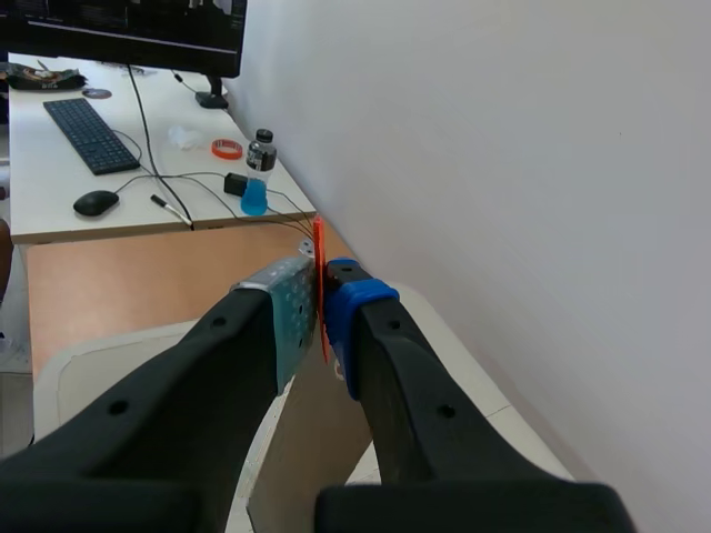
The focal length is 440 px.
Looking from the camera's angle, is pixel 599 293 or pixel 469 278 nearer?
pixel 599 293

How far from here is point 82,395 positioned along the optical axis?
455 millimetres

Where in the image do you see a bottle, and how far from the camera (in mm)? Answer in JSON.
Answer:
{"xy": [256, 178], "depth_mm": 1101}

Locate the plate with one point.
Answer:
(307, 444)

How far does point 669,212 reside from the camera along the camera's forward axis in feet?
1.75

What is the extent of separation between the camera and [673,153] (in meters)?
0.52

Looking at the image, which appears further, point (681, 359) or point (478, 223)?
point (478, 223)

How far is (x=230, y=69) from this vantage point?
136.5 cm

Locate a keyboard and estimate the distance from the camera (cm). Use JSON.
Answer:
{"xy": [88, 134], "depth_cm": 117.9}

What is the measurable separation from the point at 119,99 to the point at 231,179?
60.6cm

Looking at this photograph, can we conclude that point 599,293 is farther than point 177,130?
No

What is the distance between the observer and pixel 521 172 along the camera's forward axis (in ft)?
2.30

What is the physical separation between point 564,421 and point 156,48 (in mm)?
1381

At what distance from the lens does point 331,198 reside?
47.31 inches

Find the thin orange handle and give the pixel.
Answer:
[318, 249]

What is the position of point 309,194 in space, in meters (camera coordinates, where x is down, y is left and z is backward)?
(-0.206, 0.157, -1.300)

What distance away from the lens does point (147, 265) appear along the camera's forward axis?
2.997 feet

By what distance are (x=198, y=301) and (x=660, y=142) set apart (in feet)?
2.68

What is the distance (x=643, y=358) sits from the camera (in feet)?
1.91

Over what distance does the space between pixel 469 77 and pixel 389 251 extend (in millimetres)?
417

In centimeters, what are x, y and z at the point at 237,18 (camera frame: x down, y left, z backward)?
(-73.2, 37.1, -128.1)
